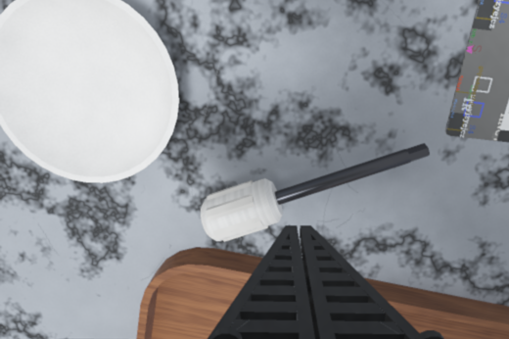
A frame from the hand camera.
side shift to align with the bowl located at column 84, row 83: 0.109m left
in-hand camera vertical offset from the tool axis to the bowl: 0.047m up
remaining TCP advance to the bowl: 0.067m
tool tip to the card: 0.141m
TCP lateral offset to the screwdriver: 0.013m left
